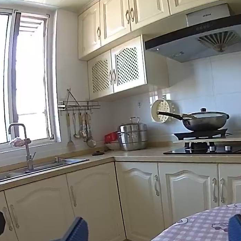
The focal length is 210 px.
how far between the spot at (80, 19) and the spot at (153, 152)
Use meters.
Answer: 1.63
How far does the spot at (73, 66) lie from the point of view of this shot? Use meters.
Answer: 2.10
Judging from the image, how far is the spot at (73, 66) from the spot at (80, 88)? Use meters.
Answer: 0.24
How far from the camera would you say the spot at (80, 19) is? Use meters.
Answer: 2.14
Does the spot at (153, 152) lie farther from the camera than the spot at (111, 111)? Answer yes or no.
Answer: no
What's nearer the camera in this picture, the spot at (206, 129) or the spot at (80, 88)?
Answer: spot at (206, 129)
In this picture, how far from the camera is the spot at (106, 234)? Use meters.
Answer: 1.43
